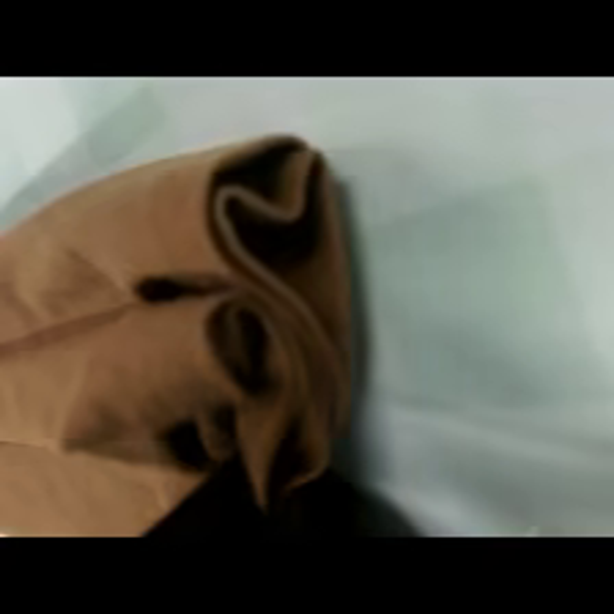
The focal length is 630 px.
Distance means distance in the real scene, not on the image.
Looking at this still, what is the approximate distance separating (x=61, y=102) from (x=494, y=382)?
139mm

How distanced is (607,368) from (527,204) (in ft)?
0.104

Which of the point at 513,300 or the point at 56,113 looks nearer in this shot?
the point at 513,300

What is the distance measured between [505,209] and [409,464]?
6.6 cm

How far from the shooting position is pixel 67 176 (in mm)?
193

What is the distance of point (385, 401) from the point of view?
0.146 m

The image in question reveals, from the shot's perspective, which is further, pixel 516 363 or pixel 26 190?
pixel 26 190

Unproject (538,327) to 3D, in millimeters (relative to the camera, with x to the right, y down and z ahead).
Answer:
(49, -2, 113)

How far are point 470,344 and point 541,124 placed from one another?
44 mm

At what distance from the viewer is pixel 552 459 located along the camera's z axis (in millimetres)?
123

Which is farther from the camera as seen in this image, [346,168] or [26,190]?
[26,190]

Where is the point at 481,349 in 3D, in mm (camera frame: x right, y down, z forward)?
(42, 2, 123)

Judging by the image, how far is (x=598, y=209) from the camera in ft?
0.320

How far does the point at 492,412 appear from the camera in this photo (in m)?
0.129

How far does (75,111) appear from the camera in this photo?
0.176m

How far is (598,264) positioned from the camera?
10.1 cm

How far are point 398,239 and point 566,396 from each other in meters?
0.042

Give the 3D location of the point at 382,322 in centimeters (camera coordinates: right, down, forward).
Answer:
(2.5, -0.4, 13.6)

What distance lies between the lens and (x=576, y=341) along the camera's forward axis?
10.9cm

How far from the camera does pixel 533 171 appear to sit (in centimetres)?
10.1

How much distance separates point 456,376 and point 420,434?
2.0cm
